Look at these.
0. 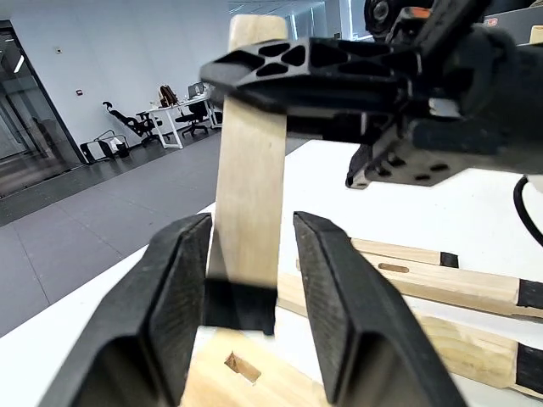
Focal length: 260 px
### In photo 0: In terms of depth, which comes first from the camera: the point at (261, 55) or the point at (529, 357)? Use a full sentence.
Of the point at (261, 55) and the point at (529, 357), the one in front from the camera's view is the point at (261, 55).

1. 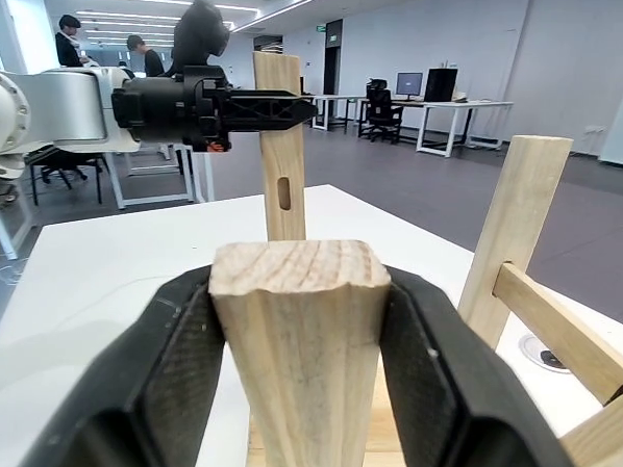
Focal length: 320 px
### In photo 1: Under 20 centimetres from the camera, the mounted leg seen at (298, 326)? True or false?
true

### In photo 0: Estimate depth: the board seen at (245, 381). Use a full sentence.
The range from the camera to the board seen at (245, 381) is 22.7 centimetres.

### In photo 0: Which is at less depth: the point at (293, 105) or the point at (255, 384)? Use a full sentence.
Between the point at (255, 384) and the point at (293, 105), the nearer to the camera turns out to be the point at (293, 105).

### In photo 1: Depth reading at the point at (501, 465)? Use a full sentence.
The distance between the lens and the point at (501, 465) is 4.7 centimetres.

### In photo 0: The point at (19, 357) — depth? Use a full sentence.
The distance between the lens and the point at (19, 357) is 33.8 centimetres.

